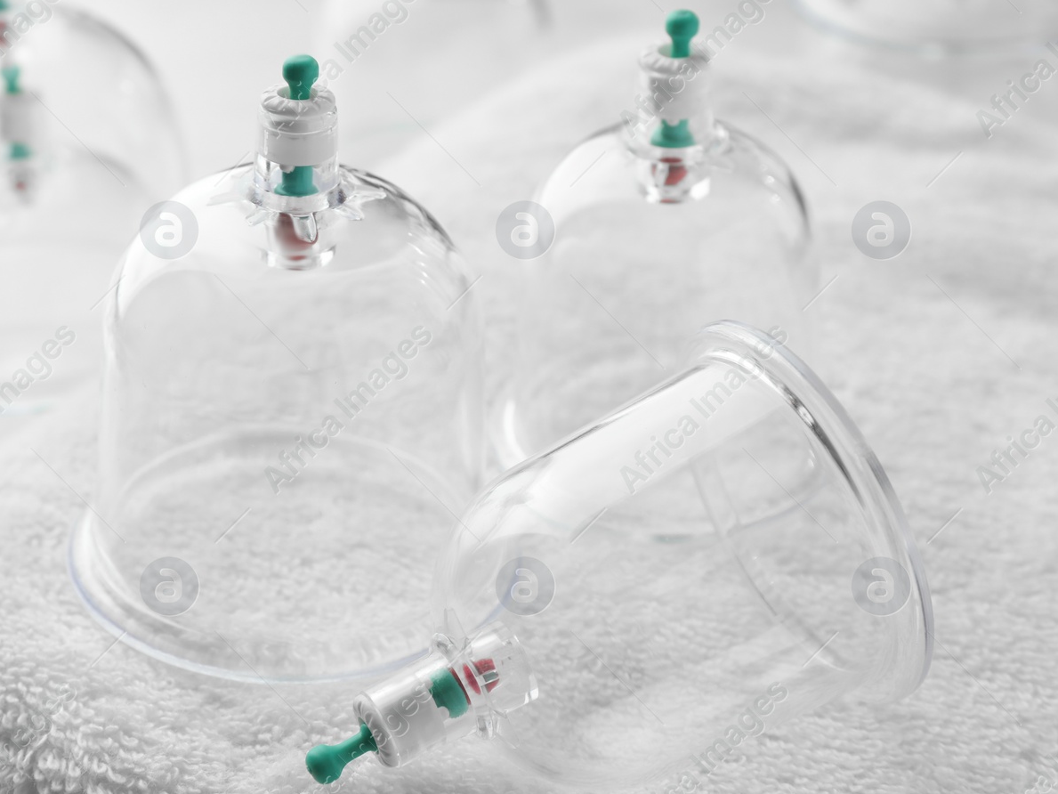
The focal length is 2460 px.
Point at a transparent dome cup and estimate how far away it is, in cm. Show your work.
Pixel: (281, 416)
Endpoints: (243, 676), (316, 65)
Span in the image = √((316 - 243)² + (676 - 65)²) = 615 px
Real span ≈ 8.3 cm
Depth = focal length · real span / span in the image = 2460 · 8.3 / 615 = 33.2 cm
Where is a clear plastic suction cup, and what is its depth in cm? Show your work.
Pixel: (668, 610)
Endpoints: (310, 763), (882, 477)
Span in the image = √((882 - 310)² + (763 - 477)²) = 640 px
Real span ≈ 7.7 cm
Depth = focal length · real span / span in the image = 2460 · 7.7 / 640 = 29.6 cm
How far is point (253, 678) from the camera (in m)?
0.31
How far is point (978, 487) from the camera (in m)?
0.35
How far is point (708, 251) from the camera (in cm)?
35.6
